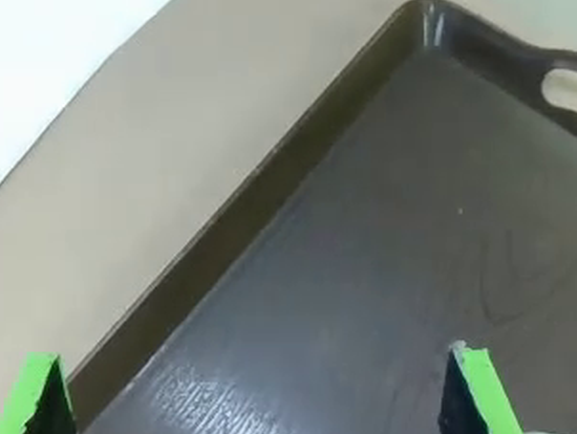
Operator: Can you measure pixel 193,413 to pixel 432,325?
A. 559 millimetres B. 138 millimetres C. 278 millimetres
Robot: B.
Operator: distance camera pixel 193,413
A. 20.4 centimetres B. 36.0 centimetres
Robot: B.
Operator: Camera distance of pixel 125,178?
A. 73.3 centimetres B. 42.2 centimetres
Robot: B.
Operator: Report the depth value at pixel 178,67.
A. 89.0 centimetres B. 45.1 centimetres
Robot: B.
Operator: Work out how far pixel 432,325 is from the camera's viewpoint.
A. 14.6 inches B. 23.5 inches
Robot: A.
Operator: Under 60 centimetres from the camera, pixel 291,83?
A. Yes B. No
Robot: A.
